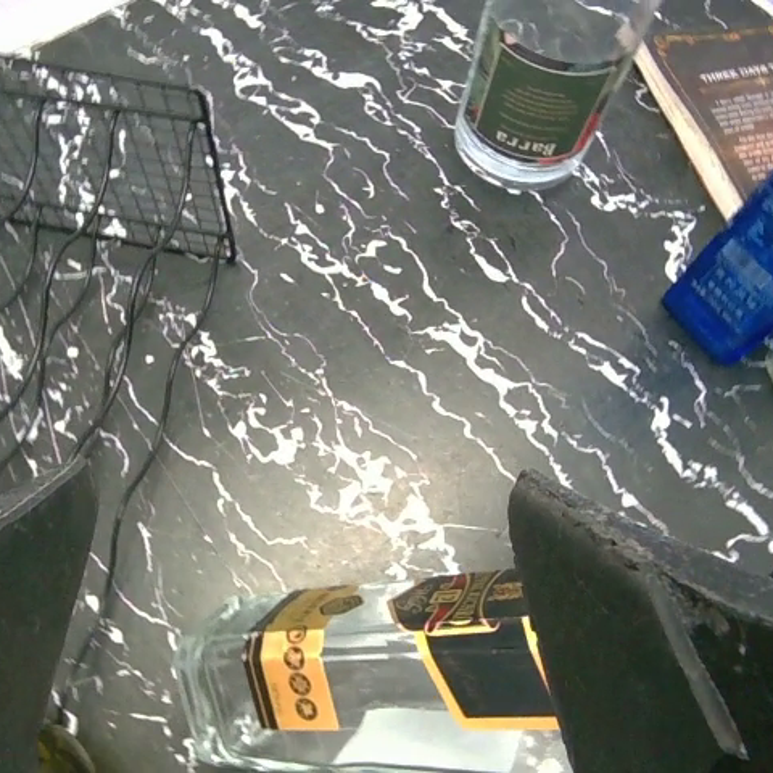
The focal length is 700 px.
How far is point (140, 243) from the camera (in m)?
0.462
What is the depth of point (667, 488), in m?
0.400
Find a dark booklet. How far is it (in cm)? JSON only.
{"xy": [744, 84], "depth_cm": 50.5}
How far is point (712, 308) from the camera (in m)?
0.414
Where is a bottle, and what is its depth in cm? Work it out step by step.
Position in the image: (554, 47)
Endpoints: (476, 43), (604, 104)
Span in pixels = √((604 − 476)² + (104 − 43)²) = 142 px
Real span ≈ 8.4 cm
Depth = focal length × real span / span in pixels = 700 × 8.4 / 142 = 41.4 cm
